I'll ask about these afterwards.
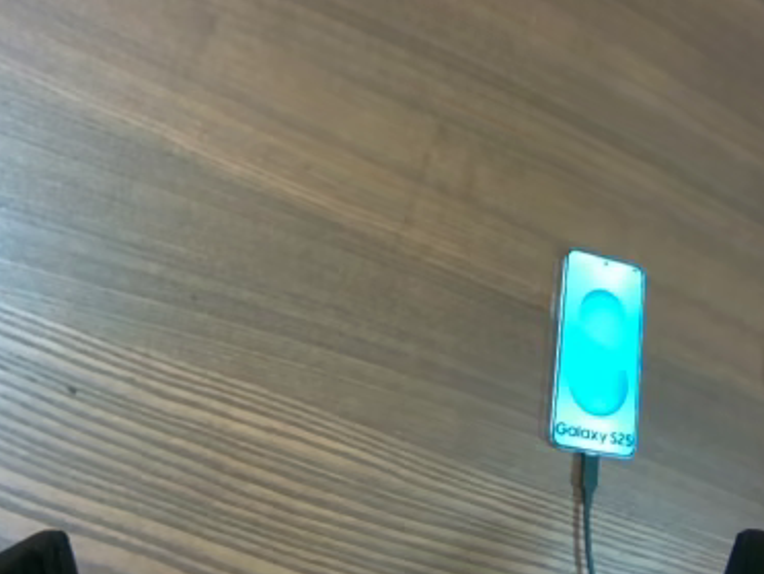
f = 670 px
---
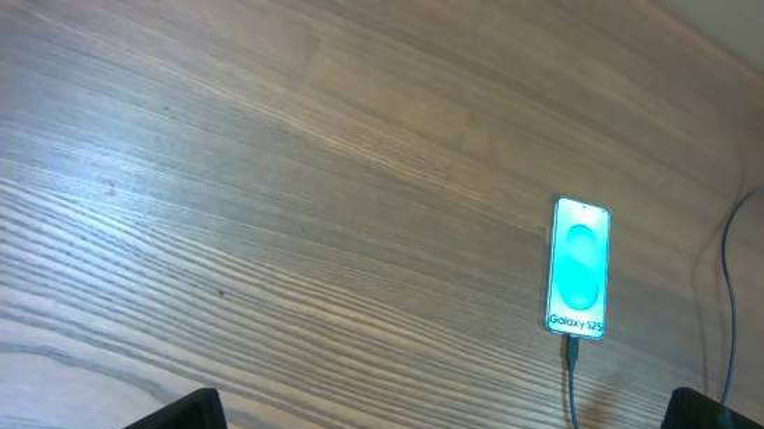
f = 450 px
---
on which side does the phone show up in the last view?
right
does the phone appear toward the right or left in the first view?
right
